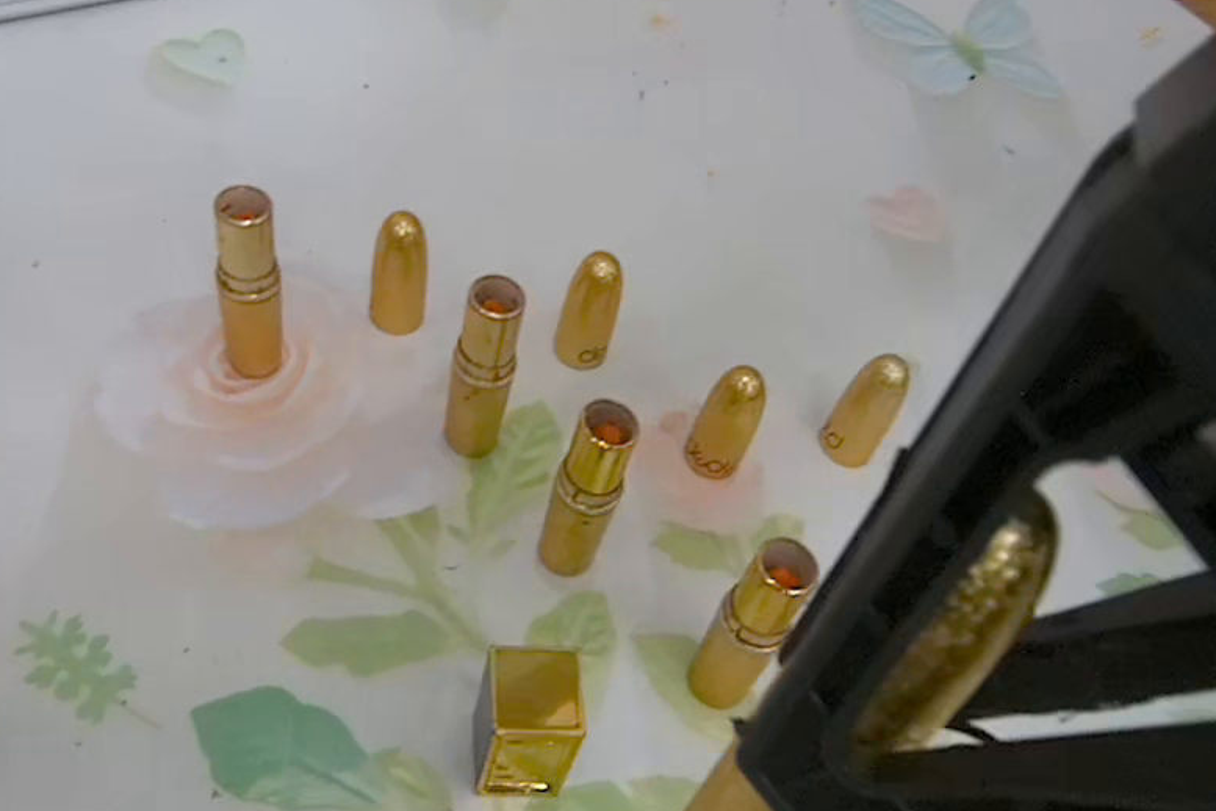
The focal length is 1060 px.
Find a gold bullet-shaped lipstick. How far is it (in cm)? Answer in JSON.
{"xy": [500, 299], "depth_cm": 30.6}
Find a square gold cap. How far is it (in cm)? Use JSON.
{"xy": [531, 724], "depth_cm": 25.9}
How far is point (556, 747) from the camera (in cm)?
26.8
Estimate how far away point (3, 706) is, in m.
0.28
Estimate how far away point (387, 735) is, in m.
0.29
